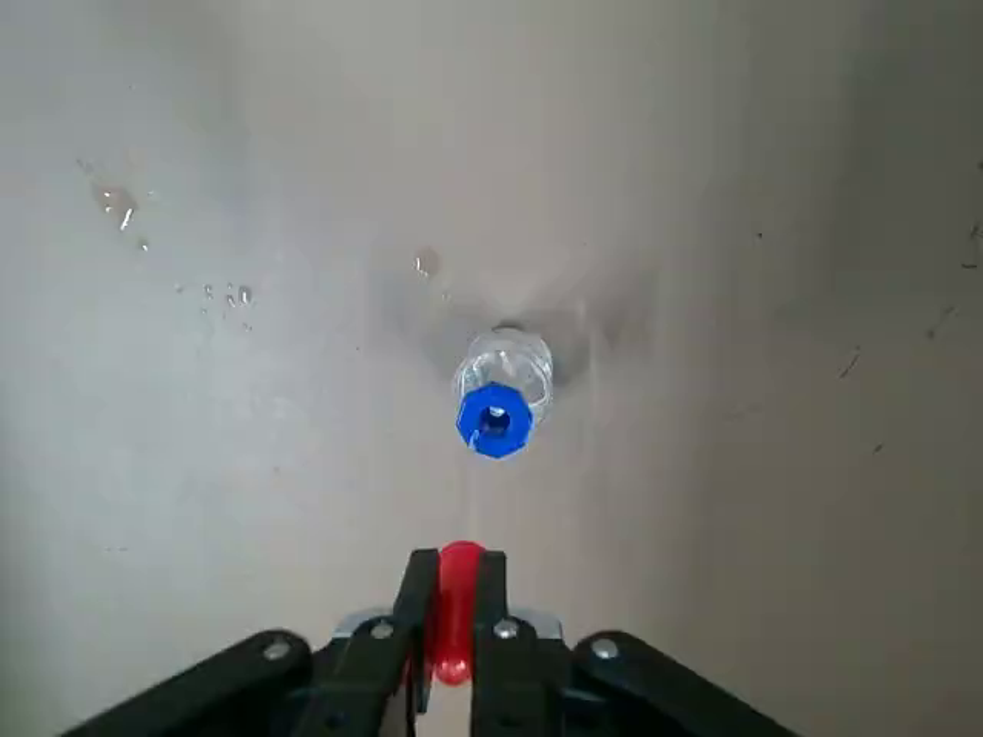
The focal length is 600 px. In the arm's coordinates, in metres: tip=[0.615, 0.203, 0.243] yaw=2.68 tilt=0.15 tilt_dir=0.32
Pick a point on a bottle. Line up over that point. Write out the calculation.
Bottle: at (503, 380)
Where the gripper would land: (506, 424)
Gap right in the image ≈ -0.002 m
Gap up in the image ≈ 0.018 m
Image right, in the arm's axes = (cos(yaw), sin(yaw)) = (cos(2.68), sin(2.68)) = (-0.895, 0.445)
Image up, in the arm's axes = (-sin(yaw), cos(yaw)) = (-0.445, -0.895)
Move = gap right · image right + gap up · image up = -0.002 · (-0.895, 0.445) + 0.018 · (-0.445, -0.895) = (-0.006, -0.017) m
New position = tip + move = (0.615, 0.203) + (-0.006, -0.017) = (0.609, 0.186) m
Length of the move = √((-0.006)² + (-0.017)²) = 0.018 m
Already lined up (within 0.02 m)? 0.018 < 0.02, so yes
